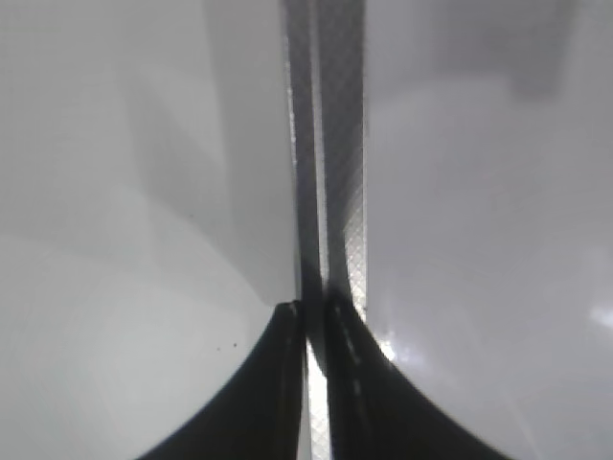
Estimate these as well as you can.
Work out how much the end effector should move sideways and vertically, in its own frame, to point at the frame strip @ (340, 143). right by 5 millimetres, then up by 53 millimetres
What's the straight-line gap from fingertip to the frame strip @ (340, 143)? 53 millimetres
